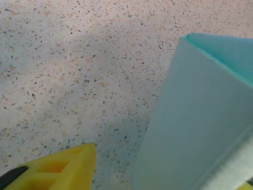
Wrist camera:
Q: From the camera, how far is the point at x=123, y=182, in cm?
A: Approximately 12.5 centimeters.
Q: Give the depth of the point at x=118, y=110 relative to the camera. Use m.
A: Approximately 0.143 meters.
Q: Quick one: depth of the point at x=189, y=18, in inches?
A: Approximately 8.7 inches.
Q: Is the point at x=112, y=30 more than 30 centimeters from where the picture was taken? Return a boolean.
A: False
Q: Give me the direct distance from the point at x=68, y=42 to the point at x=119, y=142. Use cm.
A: Approximately 10.6 centimeters.
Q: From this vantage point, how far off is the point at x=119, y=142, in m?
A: Approximately 0.134 meters.
